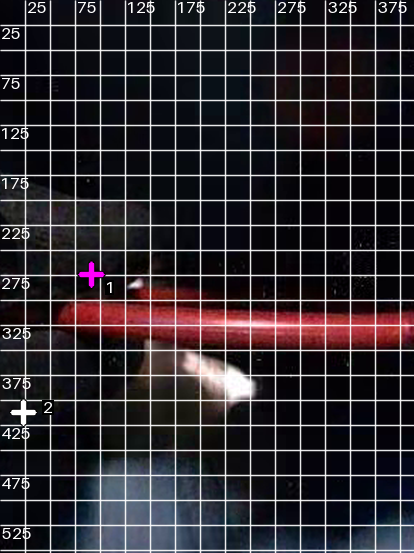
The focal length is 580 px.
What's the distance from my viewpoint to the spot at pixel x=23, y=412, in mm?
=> Roughly 66 mm
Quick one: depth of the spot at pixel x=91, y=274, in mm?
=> Roughly 72 mm
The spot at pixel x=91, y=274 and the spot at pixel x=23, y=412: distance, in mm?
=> Roughly 18 mm
